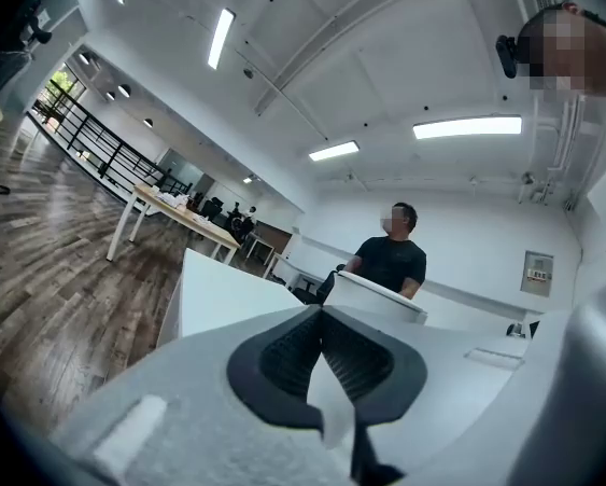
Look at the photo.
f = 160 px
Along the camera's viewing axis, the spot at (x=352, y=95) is 1.75 m out.
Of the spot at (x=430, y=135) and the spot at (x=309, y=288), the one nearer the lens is the spot at (x=430, y=135).
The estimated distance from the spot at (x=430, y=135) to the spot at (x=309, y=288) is 2.76 m.
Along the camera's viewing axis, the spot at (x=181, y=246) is 2.59 m out.
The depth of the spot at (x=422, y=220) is 2.23 m.
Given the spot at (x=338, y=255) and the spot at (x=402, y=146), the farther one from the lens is the spot at (x=338, y=255).
